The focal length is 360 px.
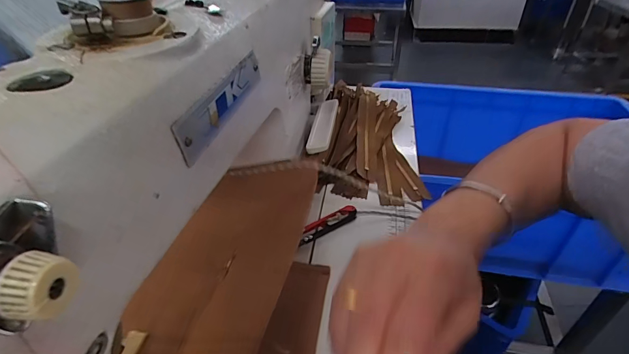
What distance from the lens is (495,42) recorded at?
2.546 m

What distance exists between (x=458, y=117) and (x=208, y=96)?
734 millimetres

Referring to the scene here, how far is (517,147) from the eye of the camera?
349 mm

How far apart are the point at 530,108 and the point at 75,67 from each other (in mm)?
839

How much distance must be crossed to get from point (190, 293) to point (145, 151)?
0.191 meters

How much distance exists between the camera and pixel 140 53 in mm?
165

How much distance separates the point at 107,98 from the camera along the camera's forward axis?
14.1 centimetres

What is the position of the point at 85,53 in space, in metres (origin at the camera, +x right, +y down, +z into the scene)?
(-0.102, -0.055, 0.162)

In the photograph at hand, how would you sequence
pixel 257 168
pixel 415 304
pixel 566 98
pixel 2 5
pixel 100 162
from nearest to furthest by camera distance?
pixel 100 162 → pixel 415 304 → pixel 257 168 → pixel 2 5 → pixel 566 98

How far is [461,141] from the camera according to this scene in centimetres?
84.5

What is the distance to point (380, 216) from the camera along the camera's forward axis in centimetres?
39.5

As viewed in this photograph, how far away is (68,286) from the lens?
0.087 m

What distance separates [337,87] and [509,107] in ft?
1.457

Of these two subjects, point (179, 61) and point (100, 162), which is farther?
point (179, 61)

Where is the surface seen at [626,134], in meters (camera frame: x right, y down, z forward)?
(0.249, -0.034, 0.289)

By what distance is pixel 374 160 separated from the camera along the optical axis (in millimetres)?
461

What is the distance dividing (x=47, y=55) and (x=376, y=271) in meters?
0.198

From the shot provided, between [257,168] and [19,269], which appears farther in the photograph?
[257,168]

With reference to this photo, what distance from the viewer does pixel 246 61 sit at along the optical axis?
234 millimetres

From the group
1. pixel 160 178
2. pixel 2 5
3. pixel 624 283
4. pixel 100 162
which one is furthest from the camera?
pixel 624 283

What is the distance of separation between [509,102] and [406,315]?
0.729 metres

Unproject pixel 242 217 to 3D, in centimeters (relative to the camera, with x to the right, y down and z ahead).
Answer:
(-6.7, 3.8, 33.9)

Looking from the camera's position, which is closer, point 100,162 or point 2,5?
point 100,162
